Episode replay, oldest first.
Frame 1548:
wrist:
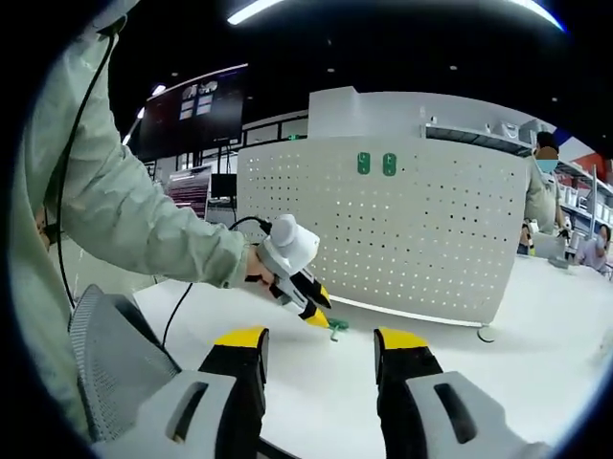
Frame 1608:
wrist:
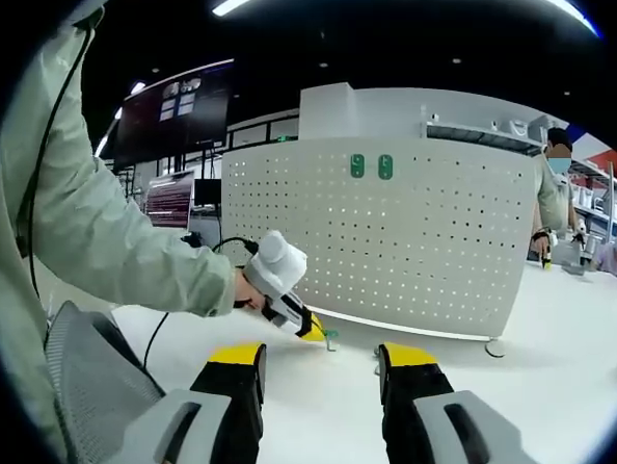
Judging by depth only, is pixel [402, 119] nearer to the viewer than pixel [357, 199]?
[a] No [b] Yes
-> a
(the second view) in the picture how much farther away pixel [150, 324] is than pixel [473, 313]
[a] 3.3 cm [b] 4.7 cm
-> b
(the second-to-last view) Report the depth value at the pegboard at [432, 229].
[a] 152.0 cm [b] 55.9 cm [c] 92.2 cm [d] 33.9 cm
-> d
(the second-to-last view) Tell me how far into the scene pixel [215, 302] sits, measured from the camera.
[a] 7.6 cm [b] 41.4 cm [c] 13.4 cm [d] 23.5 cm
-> b
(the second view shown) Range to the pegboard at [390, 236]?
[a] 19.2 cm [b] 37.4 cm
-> b
